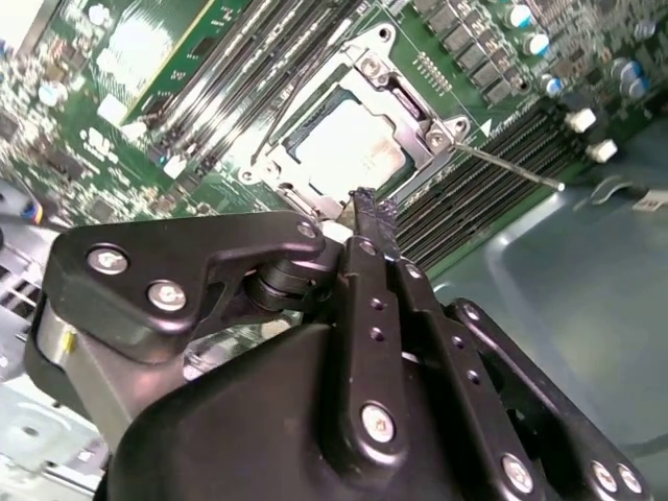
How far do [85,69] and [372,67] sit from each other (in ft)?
0.434

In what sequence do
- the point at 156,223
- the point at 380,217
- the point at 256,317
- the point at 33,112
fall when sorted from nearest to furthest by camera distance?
the point at 156,223 → the point at 256,317 → the point at 380,217 → the point at 33,112

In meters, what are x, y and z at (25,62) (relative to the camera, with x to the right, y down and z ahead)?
(-0.141, -0.086, 0.188)

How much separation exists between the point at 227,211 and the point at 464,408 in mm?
180

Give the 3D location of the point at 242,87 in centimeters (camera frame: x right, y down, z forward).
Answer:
(-4.1, -7.4, 19.0)

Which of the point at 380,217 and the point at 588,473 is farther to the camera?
the point at 380,217

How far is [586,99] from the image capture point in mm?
177

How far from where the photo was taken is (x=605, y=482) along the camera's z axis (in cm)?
7.6

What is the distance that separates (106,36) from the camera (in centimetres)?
18.2

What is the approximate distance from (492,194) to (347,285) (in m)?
0.148

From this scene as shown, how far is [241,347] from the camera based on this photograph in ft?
0.977

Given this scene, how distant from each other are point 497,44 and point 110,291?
7.26 inches

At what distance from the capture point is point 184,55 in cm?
16.3

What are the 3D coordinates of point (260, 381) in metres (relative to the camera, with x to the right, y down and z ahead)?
(-0.012, 0.022, 0.068)

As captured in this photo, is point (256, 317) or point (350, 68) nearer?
point (256, 317)

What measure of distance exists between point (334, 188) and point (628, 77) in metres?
0.140

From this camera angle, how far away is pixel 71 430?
19.8 cm

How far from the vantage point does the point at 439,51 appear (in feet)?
0.600

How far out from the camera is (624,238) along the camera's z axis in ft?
0.569

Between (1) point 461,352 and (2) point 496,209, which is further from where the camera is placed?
(2) point 496,209

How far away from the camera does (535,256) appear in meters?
0.204

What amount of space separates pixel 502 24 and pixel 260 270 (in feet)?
0.506

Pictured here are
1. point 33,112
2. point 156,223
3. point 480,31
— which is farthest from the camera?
point 33,112
